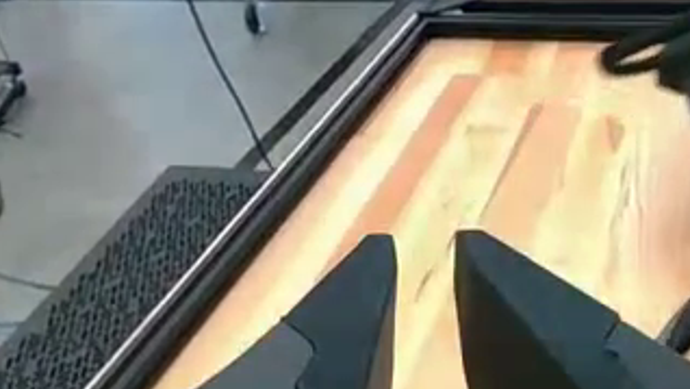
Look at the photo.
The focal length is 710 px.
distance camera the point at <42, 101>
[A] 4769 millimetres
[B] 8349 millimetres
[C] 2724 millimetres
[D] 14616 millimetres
[C] 2724 millimetres
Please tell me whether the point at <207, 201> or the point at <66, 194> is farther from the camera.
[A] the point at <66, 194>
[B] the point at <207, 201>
[A] the point at <66, 194>
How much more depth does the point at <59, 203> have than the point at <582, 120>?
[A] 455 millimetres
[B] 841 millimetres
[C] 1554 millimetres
[C] 1554 millimetres
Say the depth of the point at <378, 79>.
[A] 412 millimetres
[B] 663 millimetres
[B] 663 millimetres
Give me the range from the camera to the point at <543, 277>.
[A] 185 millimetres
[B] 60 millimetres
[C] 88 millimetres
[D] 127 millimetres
[C] 88 millimetres
